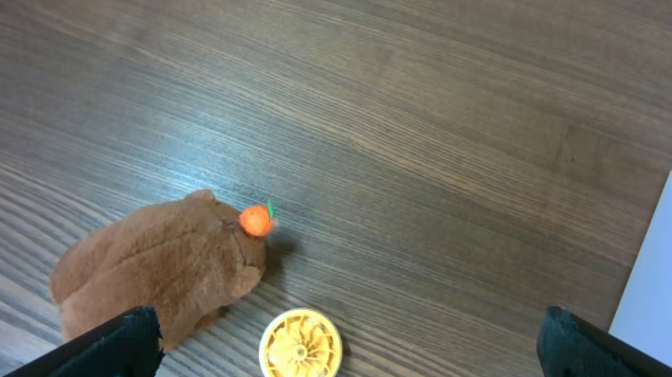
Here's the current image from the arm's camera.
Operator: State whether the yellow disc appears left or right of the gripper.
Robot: Should be left.
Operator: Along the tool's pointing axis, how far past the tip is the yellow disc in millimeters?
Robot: Still 103 mm.
